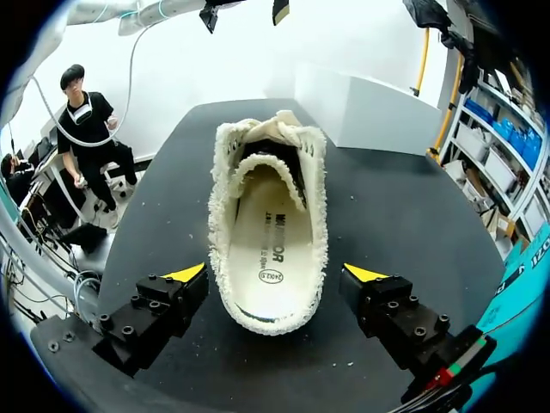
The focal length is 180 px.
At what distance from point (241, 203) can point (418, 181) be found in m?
0.320

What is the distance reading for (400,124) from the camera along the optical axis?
0.287 metres

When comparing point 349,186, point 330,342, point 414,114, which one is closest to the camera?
point 330,342

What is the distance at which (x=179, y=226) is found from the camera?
0.182 m

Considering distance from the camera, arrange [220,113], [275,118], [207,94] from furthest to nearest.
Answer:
[207,94]
[220,113]
[275,118]

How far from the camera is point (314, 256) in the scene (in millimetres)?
109

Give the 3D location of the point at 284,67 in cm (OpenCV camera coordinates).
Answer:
(7.1, -104.8, 111.0)

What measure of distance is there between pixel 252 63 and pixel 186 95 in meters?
0.583

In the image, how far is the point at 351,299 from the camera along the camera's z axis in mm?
83

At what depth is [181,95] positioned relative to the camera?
1.142 m

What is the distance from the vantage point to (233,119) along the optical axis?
16.11 inches

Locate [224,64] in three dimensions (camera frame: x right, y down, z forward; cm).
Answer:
(-37.7, -105.0, 103.0)

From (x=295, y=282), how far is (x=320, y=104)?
15.07 inches

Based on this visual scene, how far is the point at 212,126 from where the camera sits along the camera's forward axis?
382 millimetres

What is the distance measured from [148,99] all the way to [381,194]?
68.50 inches

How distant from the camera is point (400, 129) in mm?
296

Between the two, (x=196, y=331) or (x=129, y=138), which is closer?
(x=196, y=331)

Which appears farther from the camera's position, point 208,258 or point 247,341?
point 208,258

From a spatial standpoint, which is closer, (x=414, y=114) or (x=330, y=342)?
(x=330, y=342)

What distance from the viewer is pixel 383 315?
5.4 cm

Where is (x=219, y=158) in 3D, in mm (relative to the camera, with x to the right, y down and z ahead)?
(-37, -30, 116)

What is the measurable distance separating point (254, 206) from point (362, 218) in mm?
129

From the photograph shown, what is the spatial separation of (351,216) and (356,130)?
0.624ft
